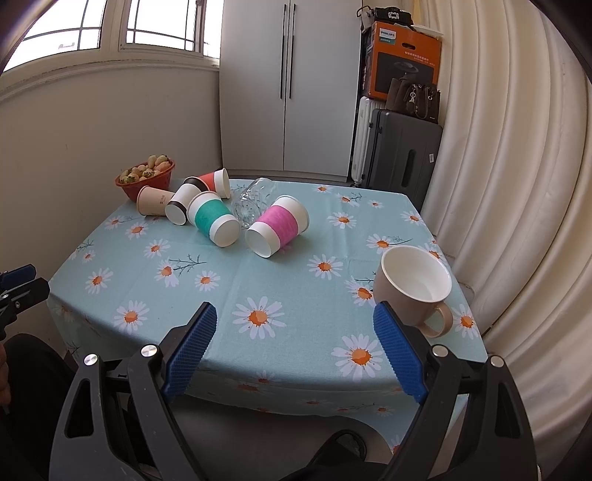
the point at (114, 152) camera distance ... 25.6 in
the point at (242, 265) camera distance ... 13.7 in
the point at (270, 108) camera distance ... 56.1 in
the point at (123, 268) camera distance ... 12.7 in
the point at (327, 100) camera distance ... 53.4 in
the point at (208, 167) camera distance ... 61.4 in
